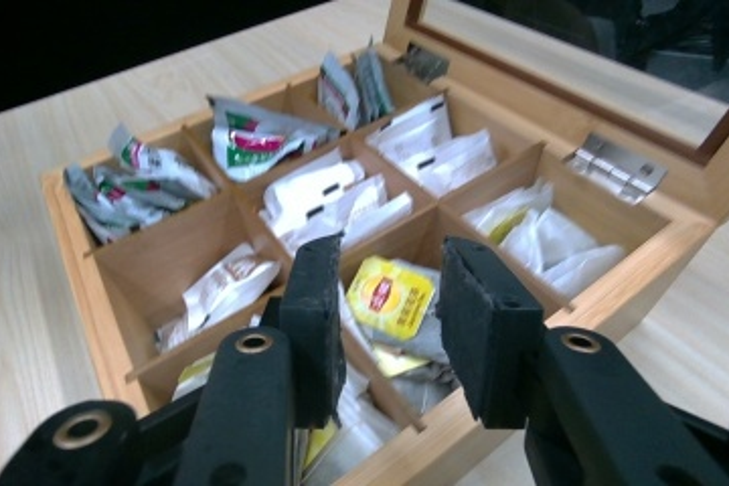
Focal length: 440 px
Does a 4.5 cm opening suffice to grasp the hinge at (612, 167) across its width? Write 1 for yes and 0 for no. 1
